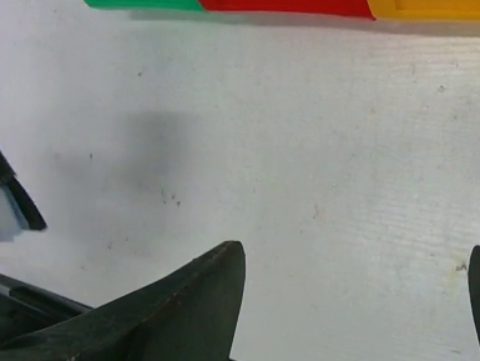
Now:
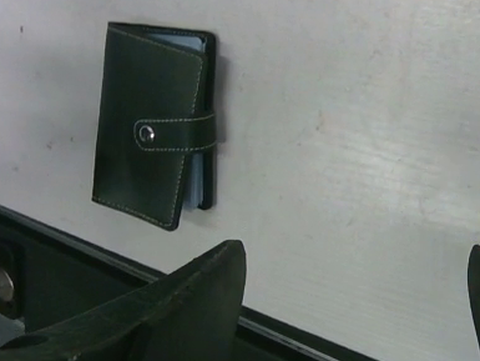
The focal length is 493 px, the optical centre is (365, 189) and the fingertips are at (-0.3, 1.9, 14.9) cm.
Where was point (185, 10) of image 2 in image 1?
[212, 135]
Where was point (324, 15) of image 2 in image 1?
[313, 131]
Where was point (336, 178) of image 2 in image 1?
[331, 256]
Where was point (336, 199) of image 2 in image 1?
[332, 273]
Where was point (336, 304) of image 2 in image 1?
out of view
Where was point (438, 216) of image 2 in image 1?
[412, 281]
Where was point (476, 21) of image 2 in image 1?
[422, 127]
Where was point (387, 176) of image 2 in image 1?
[369, 252]
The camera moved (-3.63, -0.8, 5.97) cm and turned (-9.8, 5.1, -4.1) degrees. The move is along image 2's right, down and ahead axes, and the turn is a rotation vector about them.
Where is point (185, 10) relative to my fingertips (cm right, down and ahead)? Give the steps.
Match in image 1: (212, 135)
Lens distortion: small, but the shift is too small to rely on once the turn is undone
Depth ≈ 27.6 cm
Right of the camera = (x − centre x) × depth ÷ focal length = (185 − 365) × 27.6 ÷ 493 = -10.1 cm
Down from the camera = (y − centre y) × depth ÷ focal length = (10 − 189) × 27.6 ÷ 493 = -10.0 cm
From the fingertips = (right, down, depth) − fingertips = (-10.1, -10.0, 27.6) − (-0.3, 1.9, 14.9) = (-9.8, -11.9, 12.7) cm
If I closed now, would that point be between the fingertips? no
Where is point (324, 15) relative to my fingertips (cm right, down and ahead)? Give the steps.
Match in image 1: (313, 131)
Lens distortion: small
Corrected for the turn = (313, 131) rotated by (9.8, -5.1, 4.1) degrees = (273, 36)
Shift in x = 273 − 324 = -51 px
Pixels from centre = 273 − 365 = -92 px
Depth = (focal length × move right − pixels from centre × move ahead) ÷ shift = (493 × (-3.63) − (-92) × 5.97) ÷ (-51) = (-1789.59 − (-549.24)) ÷ (-51) = -1240.35 ÷ (-51) = 24.3 cm
Right of the camera = (x − centre x) × depth ÷ focal length = (324 − 365) × 24.3 ÷ 493 = -2.0 cm
Down from the camera = (y − centre y) × depth ÷ focal length = (15 − 189) × 24.3 ÷ 493 = -8.6 cm
From the fingertips = (right, down, depth) − fingertips = (-2.0, -8.6, 24.3) − (-0.3, 1.9, 14.9) = (-1.7, -10.5, 9.4) cm
If I closed now, would that point be between the fingertips? no
